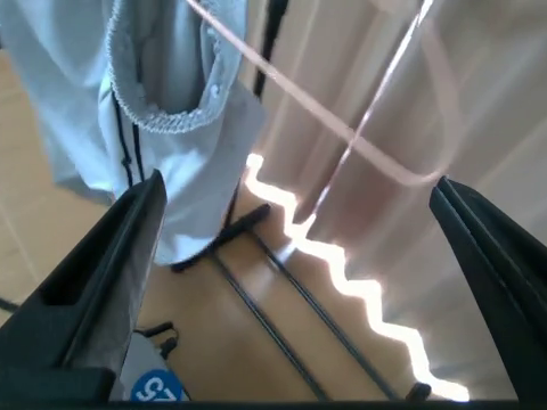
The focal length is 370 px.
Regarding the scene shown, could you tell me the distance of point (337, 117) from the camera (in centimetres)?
89.2

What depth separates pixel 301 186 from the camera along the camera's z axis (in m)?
1.16

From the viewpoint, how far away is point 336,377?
103.4cm

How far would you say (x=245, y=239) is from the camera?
3.944ft

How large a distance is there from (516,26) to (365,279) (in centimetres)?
79.6

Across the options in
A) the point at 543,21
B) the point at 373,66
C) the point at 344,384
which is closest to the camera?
the point at 543,21

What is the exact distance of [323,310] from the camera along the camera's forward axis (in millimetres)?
1116

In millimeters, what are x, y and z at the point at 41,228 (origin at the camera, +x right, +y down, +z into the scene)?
(-726, 73, 1139)

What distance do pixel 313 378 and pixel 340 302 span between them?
0.24 m

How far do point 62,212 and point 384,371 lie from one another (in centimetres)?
111.1

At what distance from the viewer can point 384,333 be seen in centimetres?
110.8

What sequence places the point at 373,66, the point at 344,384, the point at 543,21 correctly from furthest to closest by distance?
the point at 344,384
the point at 373,66
the point at 543,21

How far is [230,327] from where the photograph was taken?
105.8 cm

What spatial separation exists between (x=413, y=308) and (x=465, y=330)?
14.9 cm

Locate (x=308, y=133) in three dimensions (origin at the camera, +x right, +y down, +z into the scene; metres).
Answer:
(0.095, -0.195, 1.007)

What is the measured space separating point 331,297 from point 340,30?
2.487 feet

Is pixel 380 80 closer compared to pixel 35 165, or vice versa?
pixel 380 80

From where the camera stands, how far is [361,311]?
1130mm

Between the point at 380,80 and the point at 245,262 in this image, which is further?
the point at 245,262

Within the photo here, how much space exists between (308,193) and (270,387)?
0.57 meters

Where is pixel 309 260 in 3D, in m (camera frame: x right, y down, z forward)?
(0.117, 0.180, 1.195)

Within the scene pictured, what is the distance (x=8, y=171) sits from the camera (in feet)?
4.02
